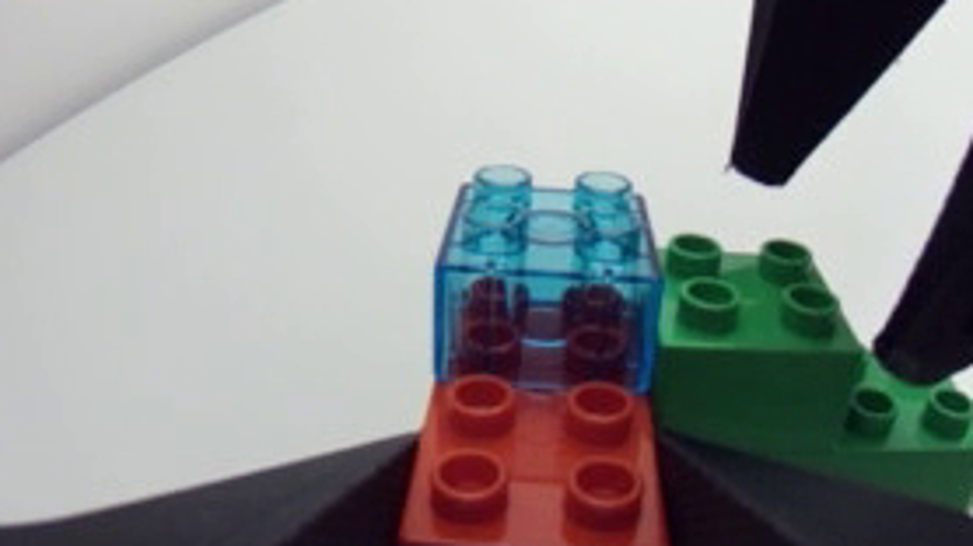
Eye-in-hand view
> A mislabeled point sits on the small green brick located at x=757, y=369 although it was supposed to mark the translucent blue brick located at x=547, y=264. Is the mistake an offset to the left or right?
Right
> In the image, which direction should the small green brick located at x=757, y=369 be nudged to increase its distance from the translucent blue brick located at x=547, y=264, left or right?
Right
